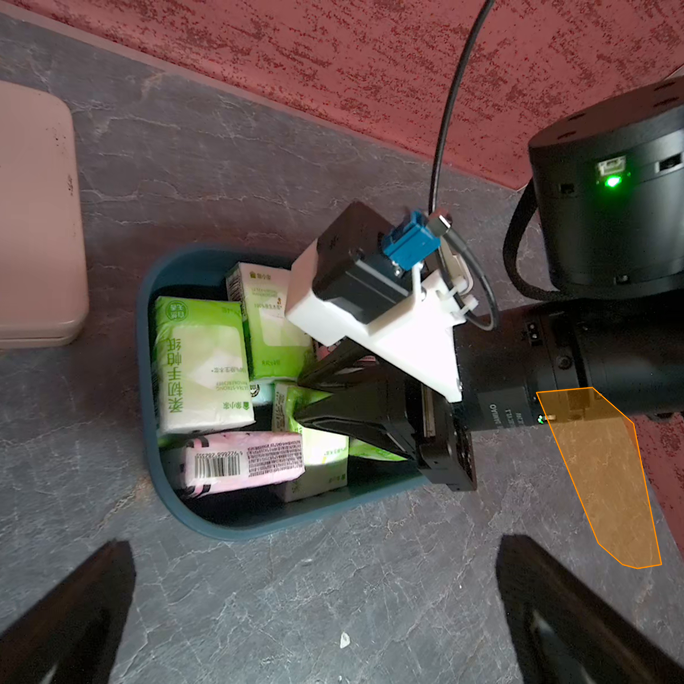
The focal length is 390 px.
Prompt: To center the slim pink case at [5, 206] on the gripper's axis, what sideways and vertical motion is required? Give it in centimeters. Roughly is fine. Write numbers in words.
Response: eighteen centimetres to the left, five centimetres up

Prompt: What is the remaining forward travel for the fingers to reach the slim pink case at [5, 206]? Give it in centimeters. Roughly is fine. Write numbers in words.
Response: seventeen centimetres

